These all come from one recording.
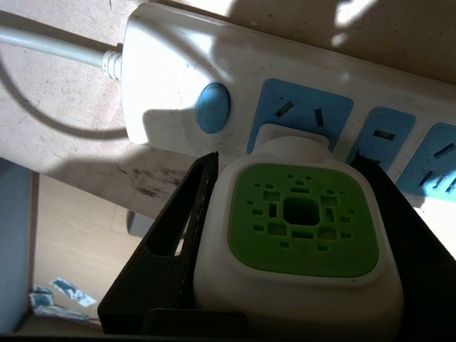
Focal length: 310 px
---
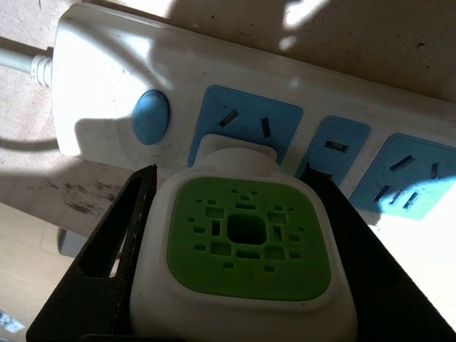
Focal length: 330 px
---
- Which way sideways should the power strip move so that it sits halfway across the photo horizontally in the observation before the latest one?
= left
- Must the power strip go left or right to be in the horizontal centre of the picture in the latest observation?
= left
